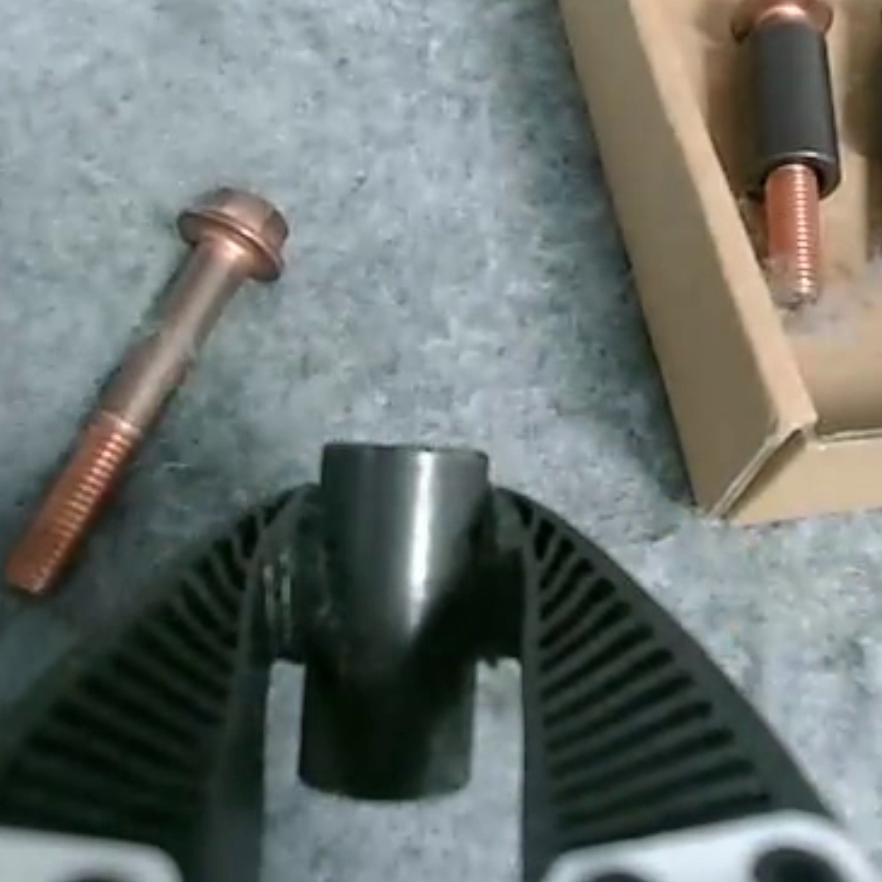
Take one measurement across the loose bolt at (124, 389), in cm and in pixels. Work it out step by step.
True span ≈ 6.4 cm
Edge pixels: (30, 520), (262, 199)
Span in pixels = √((262 - 30)² + (520 - 199)²) = 396 px
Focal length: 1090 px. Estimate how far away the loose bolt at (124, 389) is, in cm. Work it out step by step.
Distance = focal length · true span / span in pixels = 1090 · 6.4 / 396 = 17.6 cm
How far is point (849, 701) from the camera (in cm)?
16.9
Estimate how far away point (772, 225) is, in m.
0.204
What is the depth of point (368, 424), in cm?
18.4
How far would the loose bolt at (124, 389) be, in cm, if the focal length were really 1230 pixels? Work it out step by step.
Distance = focal length · true span / span in pixels = 1230 · 6.4 / 396 = 19.9 cm
